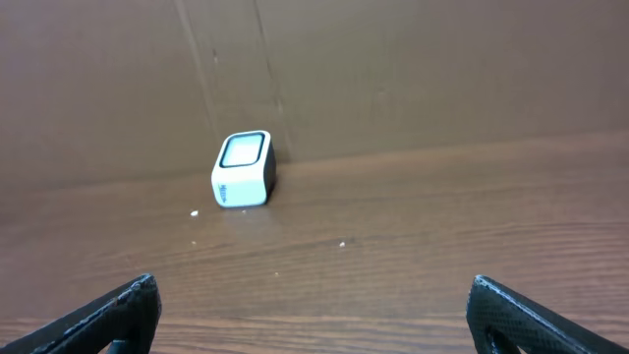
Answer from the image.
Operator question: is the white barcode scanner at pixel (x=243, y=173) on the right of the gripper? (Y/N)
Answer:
N
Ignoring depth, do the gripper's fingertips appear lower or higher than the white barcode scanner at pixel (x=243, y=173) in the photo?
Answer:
lower
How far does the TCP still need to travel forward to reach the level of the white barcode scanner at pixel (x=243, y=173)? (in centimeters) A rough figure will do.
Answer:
39 centimeters
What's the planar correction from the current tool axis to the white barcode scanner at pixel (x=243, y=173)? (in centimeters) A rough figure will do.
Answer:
11 centimeters left and 14 centimeters down
